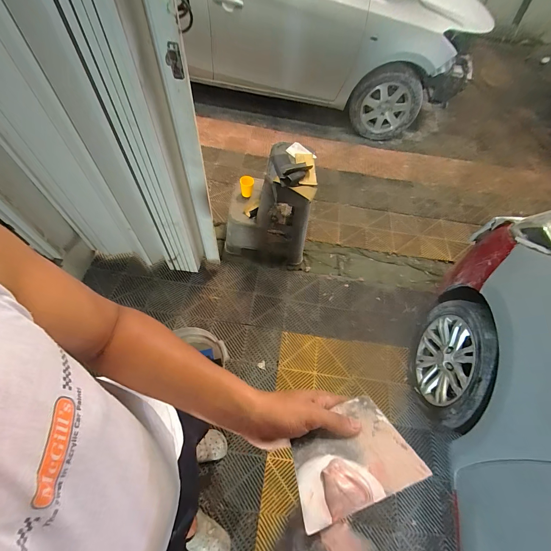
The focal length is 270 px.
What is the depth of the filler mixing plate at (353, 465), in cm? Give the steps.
Endpoints: (305, 533), (431, 471)
Actual span ≈ 15.9 cm
Apparent span = sqrt((431 - 305)^2 + (533 - 471)^2) = 140 px
Depth = focal length * actual span / apparent span = 270 * 15.9 / 140 = 30.7 cm
